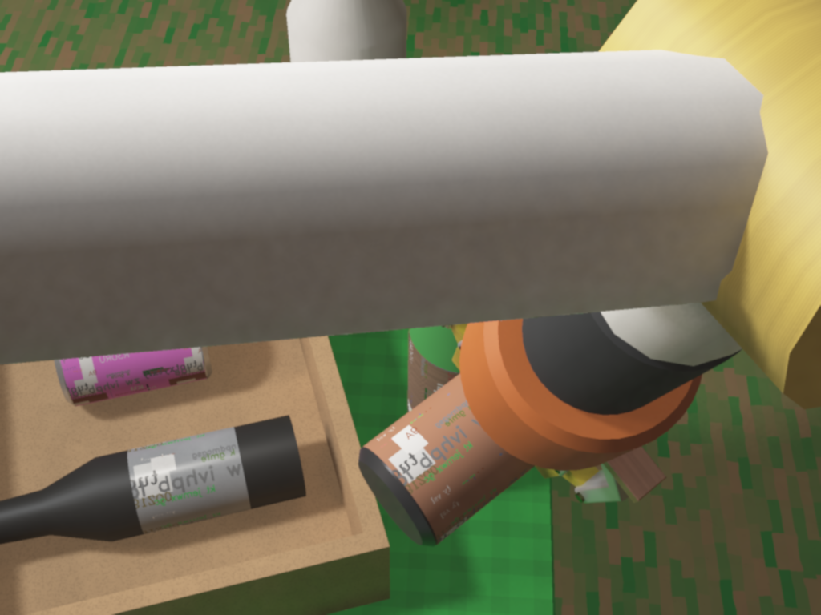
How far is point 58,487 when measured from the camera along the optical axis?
76.3 centimetres

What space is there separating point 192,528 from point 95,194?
0.65 m

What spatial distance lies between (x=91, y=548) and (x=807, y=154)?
2.258ft

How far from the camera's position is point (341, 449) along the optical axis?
759 mm

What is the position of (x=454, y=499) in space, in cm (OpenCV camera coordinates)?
(1.9, 8.0, 46.8)

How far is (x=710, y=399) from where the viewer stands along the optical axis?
1.79m

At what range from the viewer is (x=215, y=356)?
0.90 m

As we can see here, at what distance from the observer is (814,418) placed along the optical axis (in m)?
1.77

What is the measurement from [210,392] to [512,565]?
10.71 inches

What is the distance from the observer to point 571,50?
2.37 metres

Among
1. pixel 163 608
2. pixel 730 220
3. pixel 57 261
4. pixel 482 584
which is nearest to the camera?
pixel 57 261

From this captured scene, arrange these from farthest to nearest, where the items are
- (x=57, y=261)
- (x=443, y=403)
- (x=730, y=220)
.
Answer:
(x=443, y=403), (x=730, y=220), (x=57, y=261)

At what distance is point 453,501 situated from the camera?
1.534 ft

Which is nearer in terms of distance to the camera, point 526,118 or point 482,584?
point 526,118

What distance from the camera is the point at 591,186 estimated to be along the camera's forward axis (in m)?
0.20

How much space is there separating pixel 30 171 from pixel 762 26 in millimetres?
138

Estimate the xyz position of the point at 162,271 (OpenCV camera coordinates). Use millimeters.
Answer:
(-41, -6, 185)

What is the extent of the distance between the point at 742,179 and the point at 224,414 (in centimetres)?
69.8

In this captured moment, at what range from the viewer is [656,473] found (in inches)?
16.29

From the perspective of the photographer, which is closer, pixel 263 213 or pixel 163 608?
pixel 263 213

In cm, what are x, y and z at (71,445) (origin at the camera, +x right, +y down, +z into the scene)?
(-25.6, 10.5, 84.4)

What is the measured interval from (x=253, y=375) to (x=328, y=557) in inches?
8.71
